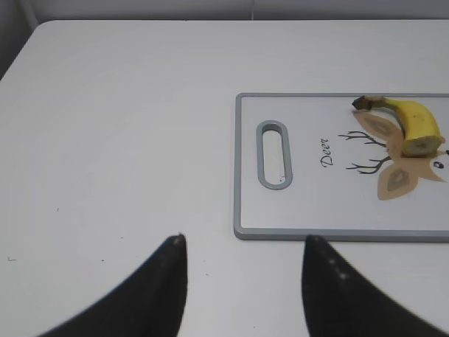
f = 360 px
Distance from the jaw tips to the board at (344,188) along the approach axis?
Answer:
10.7 in.
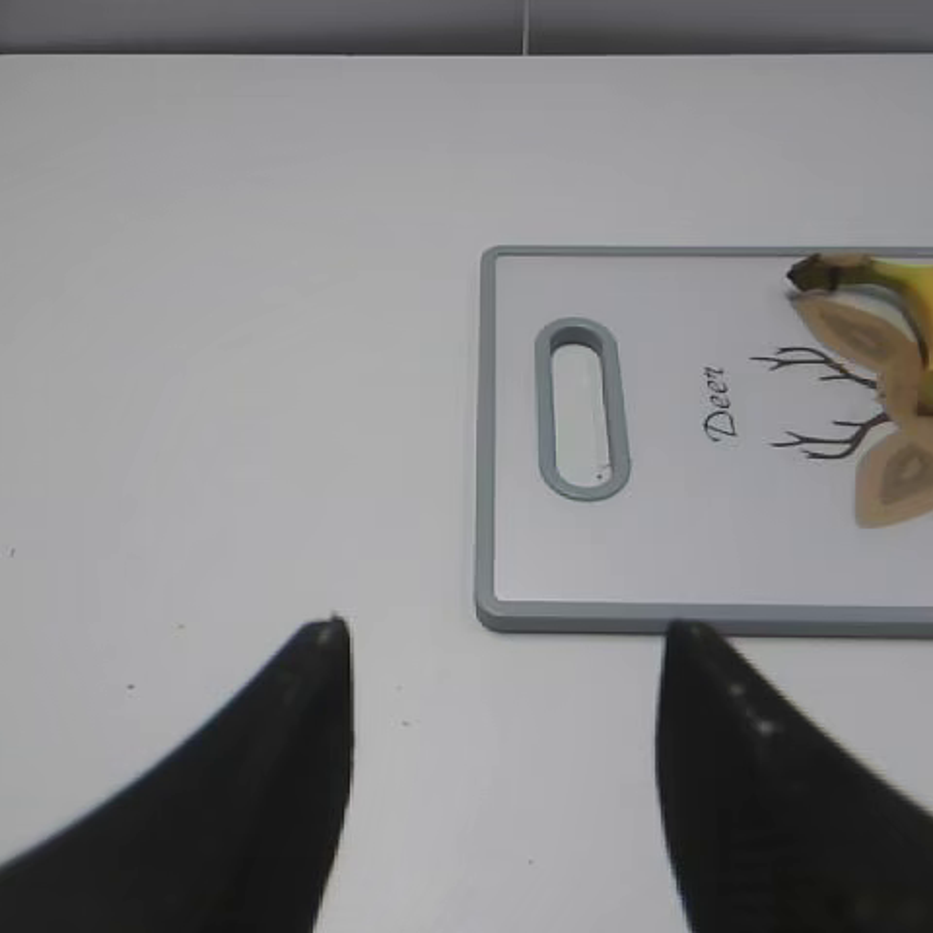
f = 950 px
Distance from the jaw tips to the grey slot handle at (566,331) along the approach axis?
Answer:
14.2 in.
